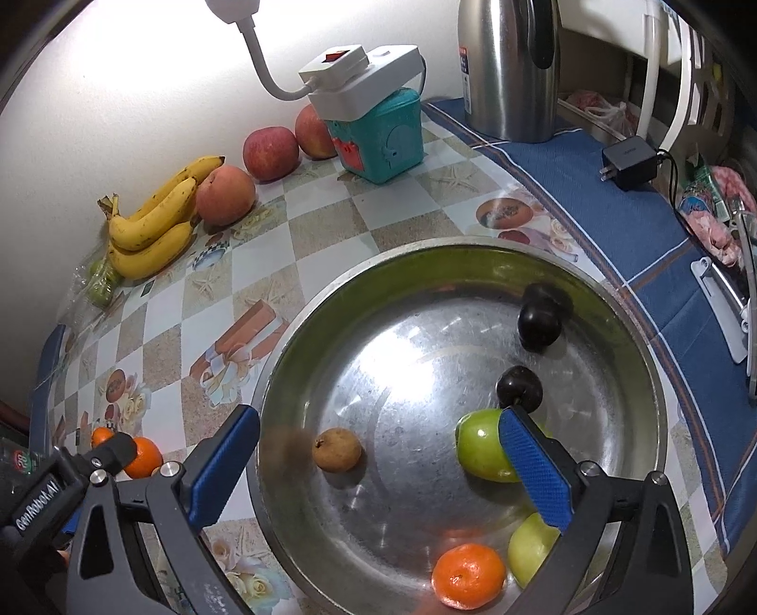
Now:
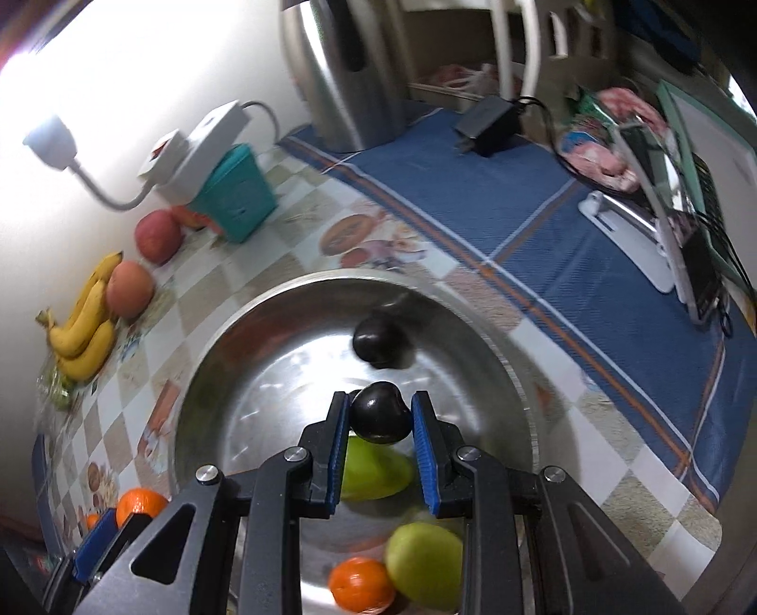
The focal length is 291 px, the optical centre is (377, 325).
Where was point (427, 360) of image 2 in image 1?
[577, 356]
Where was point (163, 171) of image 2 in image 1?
[337, 78]
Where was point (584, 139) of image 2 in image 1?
[700, 206]
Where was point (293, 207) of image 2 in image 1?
[442, 170]
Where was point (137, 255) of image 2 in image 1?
[242, 164]
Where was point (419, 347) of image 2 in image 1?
[571, 342]
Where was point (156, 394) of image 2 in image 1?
[237, 313]
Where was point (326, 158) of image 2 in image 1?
[474, 136]
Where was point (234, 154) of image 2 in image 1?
[403, 95]
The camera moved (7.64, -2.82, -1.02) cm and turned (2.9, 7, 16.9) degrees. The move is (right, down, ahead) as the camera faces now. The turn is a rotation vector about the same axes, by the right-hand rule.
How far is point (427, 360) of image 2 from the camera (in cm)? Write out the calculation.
Match in image 1: (577, 356)
Lens distortion: too large to triangulate
Depth ≈ 17.5 cm
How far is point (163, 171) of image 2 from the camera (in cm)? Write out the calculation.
Match in image 1: (337, 78)
Lens distortion: too large to triangulate
Depth ≈ 16.5 cm
